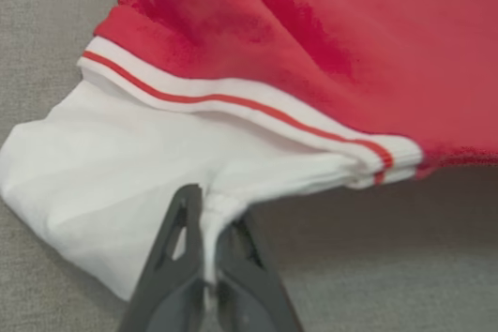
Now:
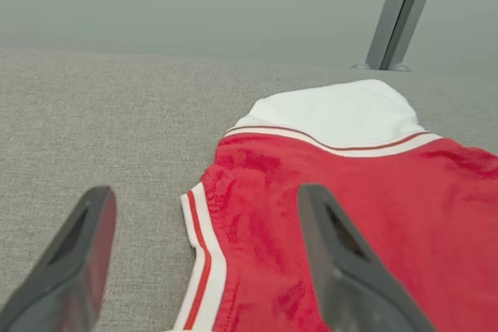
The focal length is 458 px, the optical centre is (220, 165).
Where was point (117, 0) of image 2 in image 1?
out of view
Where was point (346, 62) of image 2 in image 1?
out of view
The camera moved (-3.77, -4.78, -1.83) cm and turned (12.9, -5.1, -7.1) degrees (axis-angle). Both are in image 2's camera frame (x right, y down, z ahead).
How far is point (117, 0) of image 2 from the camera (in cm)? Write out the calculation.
In image 1: out of view, so can't triangulate
Depth ≈ 69.7 cm
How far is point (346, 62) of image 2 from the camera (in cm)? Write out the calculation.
In image 1: out of view, so can't triangulate
Depth ≈ 77.4 cm
